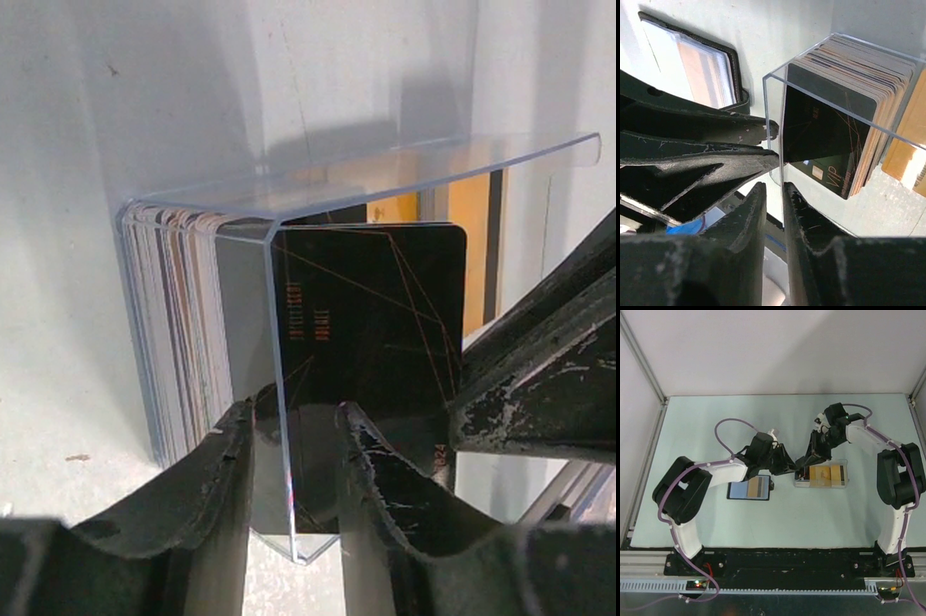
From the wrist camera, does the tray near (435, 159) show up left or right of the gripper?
Right, as far as I can tell.
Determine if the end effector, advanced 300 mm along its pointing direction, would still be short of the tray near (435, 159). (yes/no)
No.
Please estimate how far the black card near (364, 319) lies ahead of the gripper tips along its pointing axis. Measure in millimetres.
I'd say 13 mm.
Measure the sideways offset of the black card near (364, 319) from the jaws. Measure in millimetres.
Around 16 mm right.
